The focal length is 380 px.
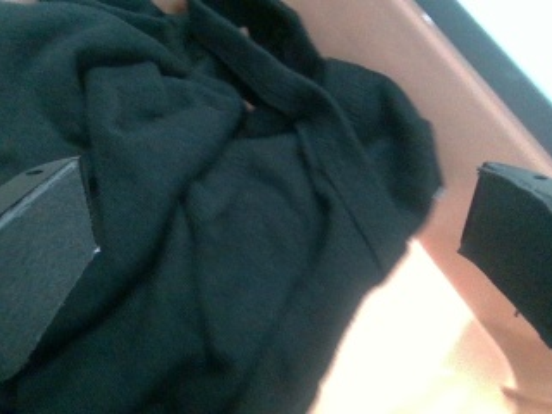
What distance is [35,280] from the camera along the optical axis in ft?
0.214

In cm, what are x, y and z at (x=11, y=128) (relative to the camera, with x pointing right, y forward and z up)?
(-7.1, 9.6, 2.1)

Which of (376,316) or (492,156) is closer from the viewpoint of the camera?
(492,156)

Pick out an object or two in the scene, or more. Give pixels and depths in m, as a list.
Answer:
- bin wall [421, 95]: 0.151 m
- cloth [233, 199]: 0.128 m

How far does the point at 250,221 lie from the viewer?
0.126m

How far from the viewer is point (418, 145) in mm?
142

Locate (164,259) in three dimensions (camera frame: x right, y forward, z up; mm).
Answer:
(-34, 113, -16)

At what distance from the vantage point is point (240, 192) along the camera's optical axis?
13.1 cm

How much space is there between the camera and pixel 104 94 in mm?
123

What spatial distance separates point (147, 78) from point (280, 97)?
5.0cm

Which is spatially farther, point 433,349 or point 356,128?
point 433,349

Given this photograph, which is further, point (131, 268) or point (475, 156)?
point (475, 156)

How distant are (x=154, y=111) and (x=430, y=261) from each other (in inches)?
5.56

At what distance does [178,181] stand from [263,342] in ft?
0.183

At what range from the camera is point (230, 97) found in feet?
0.476

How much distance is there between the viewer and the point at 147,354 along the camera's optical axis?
10.4 centimetres

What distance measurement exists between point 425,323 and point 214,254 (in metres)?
0.110

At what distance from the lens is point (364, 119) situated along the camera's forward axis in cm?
14.6
